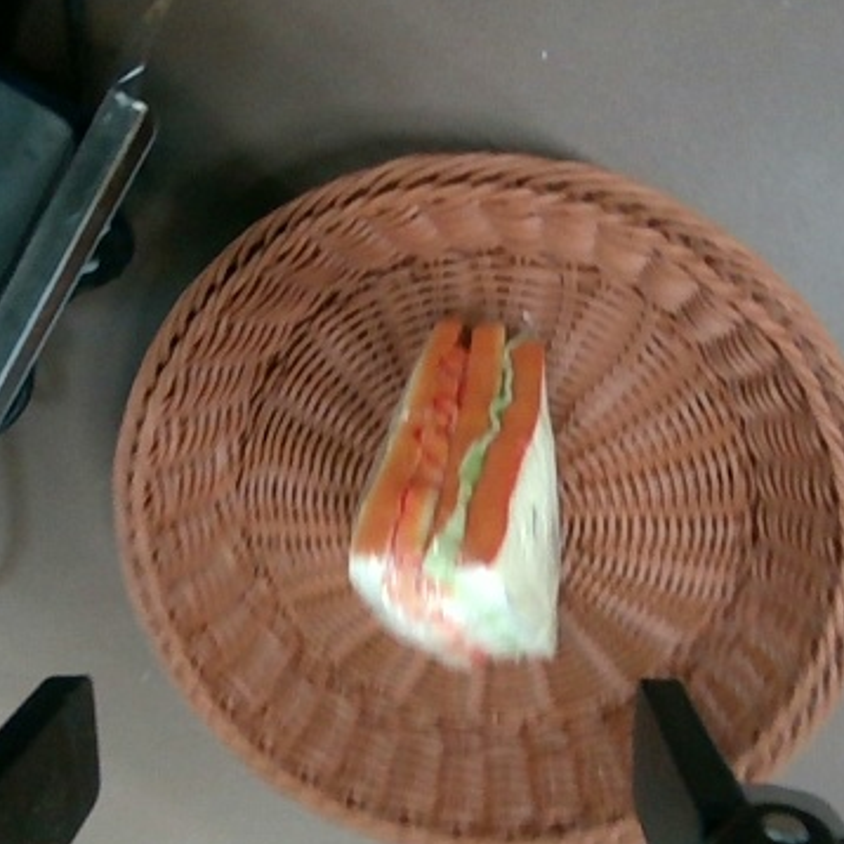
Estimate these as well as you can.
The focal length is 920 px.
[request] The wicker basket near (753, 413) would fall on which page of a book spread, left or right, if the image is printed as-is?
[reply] right
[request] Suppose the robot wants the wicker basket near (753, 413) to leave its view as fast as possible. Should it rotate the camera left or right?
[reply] left
